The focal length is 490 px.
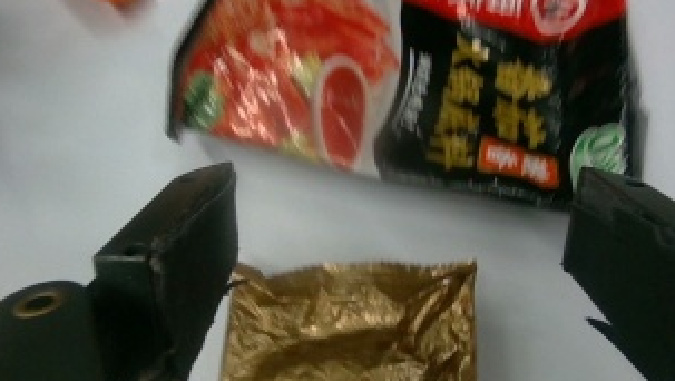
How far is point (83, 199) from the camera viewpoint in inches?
8.97

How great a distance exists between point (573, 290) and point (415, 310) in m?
0.070

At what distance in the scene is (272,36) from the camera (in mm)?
208

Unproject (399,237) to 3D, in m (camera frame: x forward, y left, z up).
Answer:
(0.202, -0.026, -0.019)

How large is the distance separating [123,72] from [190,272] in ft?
0.726

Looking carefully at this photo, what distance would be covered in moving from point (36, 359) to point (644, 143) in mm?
232

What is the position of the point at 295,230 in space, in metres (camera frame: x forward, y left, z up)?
(0.209, 0.018, -0.017)

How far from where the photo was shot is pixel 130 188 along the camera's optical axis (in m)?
0.228

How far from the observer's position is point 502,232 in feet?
0.649

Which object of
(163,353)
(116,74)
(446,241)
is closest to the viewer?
(163,353)

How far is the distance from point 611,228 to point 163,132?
0.688 feet

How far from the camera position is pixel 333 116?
196 millimetres

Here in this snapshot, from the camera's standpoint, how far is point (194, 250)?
0.080m

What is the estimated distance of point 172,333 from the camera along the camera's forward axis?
0.073m

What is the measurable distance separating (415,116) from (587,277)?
0.122m

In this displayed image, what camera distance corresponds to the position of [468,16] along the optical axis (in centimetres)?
23.2

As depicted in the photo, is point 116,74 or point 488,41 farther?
point 116,74

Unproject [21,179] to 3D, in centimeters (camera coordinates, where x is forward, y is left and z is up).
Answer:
(23.7, 15.3, 0.6)

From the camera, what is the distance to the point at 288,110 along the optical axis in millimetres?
197

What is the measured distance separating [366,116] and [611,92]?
0.100 m

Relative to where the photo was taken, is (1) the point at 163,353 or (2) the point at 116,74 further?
(2) the point at 116,74

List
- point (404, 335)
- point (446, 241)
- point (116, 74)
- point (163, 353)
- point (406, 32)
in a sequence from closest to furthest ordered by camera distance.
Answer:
point (163, 353) < point (404, 335) < point (446, 241) < point (406, 32) < point (116, 74)

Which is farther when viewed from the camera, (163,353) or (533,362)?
(533,362)
